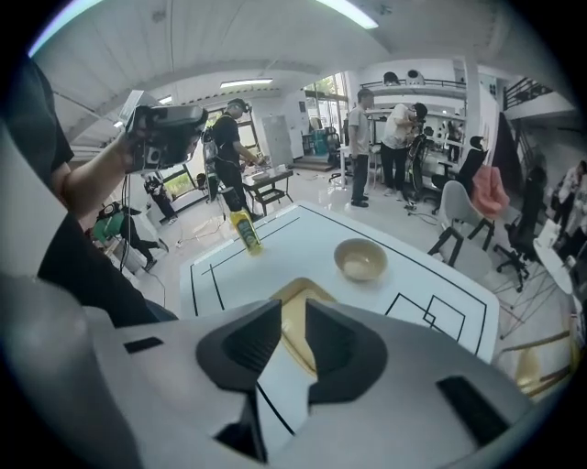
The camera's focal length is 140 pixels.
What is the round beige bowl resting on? A white table with black lines
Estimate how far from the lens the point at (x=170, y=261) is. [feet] 6.0
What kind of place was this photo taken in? It is a bright indoor workspace or lab with several people, chairs and equipment.
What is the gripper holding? Nothing is clearly held
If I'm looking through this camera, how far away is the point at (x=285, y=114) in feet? 13.3
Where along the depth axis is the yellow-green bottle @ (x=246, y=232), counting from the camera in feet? 1.2
